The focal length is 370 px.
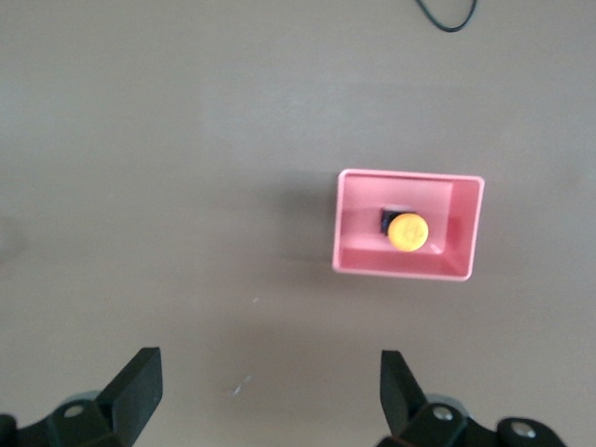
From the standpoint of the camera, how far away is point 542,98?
41.4cm

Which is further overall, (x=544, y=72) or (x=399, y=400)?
(x=544, y=72)

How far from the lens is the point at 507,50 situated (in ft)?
1.34

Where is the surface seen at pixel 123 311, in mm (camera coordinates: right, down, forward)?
(-235, 119, 503)

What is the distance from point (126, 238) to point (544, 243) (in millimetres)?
519

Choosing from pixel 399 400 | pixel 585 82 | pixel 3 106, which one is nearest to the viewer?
pixel 399 400

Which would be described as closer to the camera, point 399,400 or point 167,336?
point 399,400

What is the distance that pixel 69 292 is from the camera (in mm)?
504

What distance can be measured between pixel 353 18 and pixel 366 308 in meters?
0.34

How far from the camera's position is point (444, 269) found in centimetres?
41.2

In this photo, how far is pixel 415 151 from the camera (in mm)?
435

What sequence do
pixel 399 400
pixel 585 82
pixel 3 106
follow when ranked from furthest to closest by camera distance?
pixel 3 106 → pixel 585 82 → pixel 399 400

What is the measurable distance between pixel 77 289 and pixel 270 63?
39.0 cm

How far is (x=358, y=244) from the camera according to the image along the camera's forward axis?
459mm

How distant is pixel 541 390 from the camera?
47.4cm

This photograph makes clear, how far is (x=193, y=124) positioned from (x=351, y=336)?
332mm

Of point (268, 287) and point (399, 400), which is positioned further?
point (268, 287)

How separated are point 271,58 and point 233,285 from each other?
0.28m

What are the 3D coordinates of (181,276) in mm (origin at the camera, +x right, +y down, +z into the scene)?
(-152, 69, 487)

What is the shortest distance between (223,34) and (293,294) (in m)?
0.32

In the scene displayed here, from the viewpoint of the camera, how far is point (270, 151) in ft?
1.47

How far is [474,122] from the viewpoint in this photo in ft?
1.39

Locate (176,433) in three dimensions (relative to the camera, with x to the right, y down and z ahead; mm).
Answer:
(-173, 302, 530)
